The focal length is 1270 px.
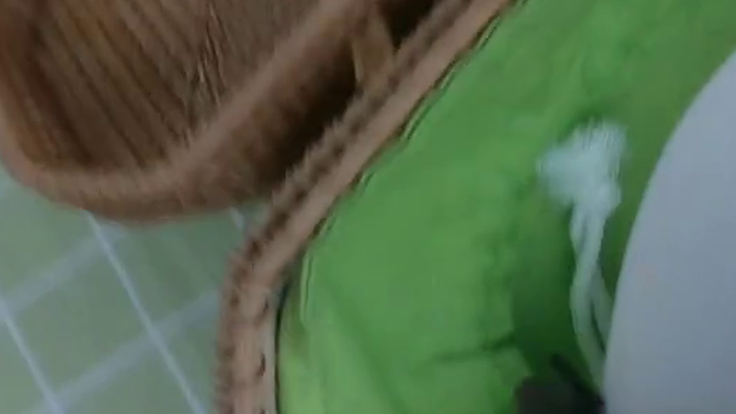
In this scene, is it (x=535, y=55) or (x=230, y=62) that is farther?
(x=230, y=62)

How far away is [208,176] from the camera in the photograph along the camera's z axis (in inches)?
12.89

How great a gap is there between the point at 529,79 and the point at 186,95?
5.73 inches

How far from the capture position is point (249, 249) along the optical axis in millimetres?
286

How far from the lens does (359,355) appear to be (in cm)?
30.8

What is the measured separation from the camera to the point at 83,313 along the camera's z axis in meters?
0.46

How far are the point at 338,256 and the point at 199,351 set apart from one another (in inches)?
6.13

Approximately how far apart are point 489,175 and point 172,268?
0.16m

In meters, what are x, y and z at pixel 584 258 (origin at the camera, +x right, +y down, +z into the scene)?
(0.058, 0.014, 0.340)

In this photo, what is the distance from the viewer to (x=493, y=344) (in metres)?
0.34

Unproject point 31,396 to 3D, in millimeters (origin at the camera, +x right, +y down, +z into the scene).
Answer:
(-120, 67, 463)

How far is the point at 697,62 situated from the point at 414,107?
9.2 centimetres

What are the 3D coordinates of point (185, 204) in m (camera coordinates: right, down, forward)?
(-0.049, -0.001, 0.345)

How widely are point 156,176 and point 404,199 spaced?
0.07m

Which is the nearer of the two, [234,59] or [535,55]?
[535,55]

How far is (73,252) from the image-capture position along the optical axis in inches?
18.05

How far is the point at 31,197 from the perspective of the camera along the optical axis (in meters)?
0.47

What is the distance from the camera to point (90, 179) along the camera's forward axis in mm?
354

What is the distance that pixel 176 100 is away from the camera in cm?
41.1

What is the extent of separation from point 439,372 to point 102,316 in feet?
0.54
